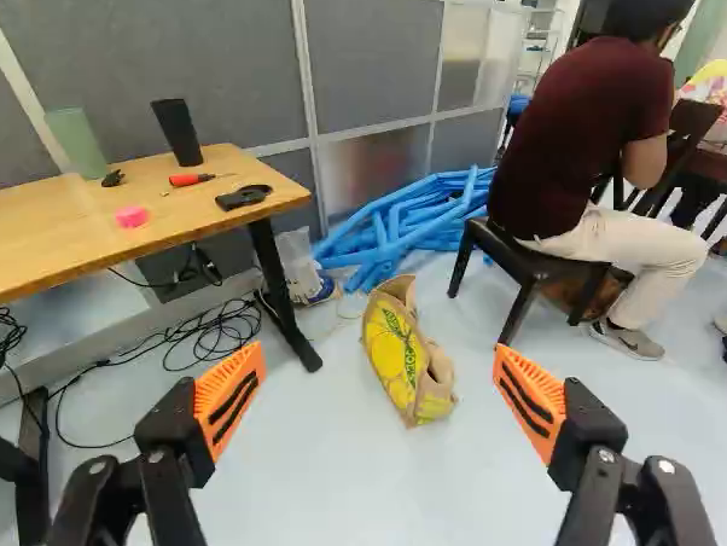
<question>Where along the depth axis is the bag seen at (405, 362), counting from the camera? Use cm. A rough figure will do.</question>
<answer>Depth: 99 cm.</answer>
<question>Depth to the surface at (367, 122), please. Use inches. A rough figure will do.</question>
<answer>Somewhere near 61 in.</answer>
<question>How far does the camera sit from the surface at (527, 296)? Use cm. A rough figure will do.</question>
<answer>99 cm or so.</answer>
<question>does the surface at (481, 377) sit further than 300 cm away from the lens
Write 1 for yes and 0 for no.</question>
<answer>0</answer>
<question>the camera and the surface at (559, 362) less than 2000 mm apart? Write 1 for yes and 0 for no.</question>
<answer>1</answer>
